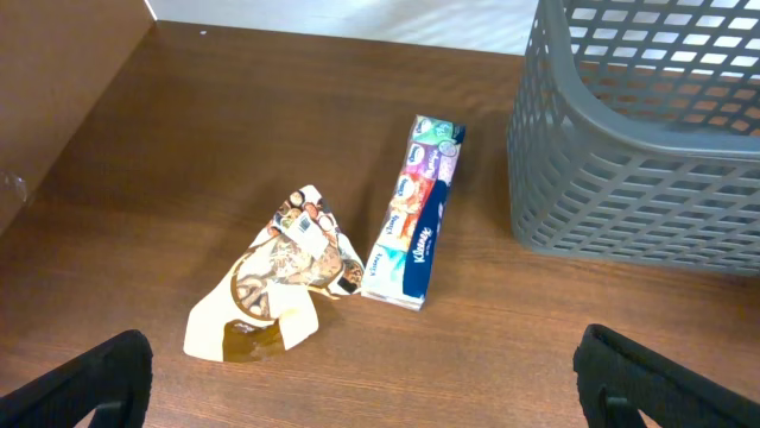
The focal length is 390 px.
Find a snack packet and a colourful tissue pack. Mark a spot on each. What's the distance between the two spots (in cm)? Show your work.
Snack packet: pixel (252, 320), depth ≈ 42.4 cm
Colourful tissue pack: pixel (399, 263), depth ≈ 44.0 cm
Difference across the image ≈ 17.4 cm
Depth difference = 44.0 − 42.4 = 1.6 cm
Straight-line distance = √(difference across the image² + depth difference²) = √(17.4² + 1.6²) = 17.5 cm
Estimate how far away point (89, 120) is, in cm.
62.1
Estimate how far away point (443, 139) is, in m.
0.522
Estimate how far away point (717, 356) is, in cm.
44.6
